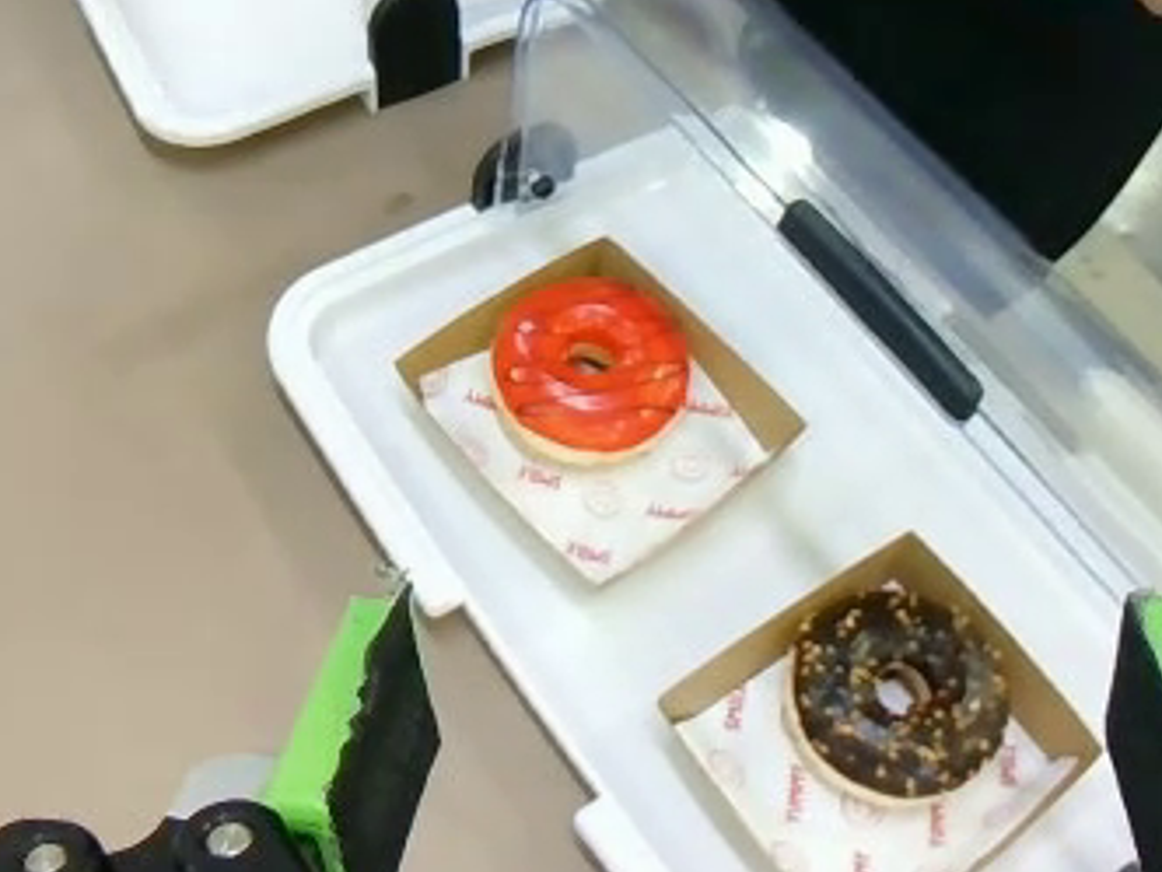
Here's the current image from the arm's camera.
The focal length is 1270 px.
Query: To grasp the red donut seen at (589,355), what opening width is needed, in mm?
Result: The red donut seen at (589,355): about 86mm.
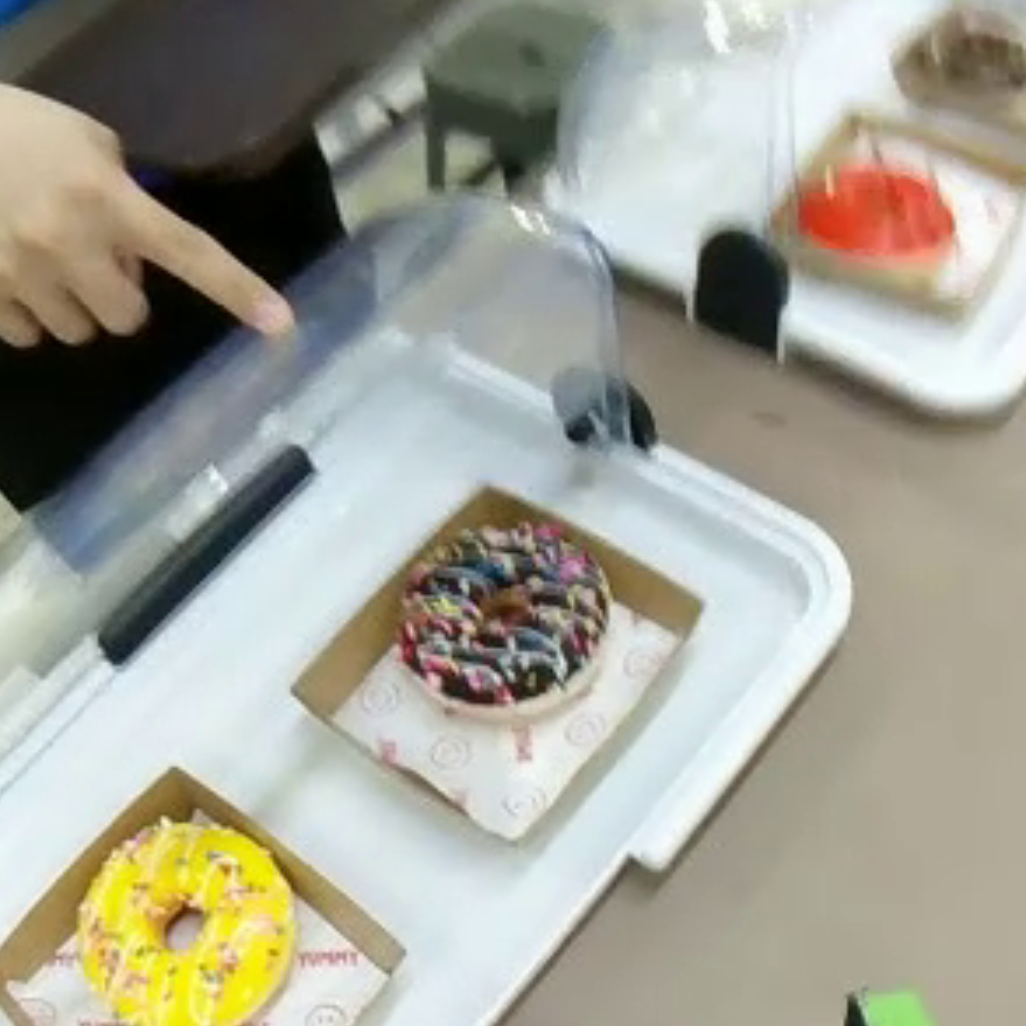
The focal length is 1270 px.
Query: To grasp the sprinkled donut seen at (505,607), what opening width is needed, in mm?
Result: The sprinkled donut seen at (505,607): about 90mm.
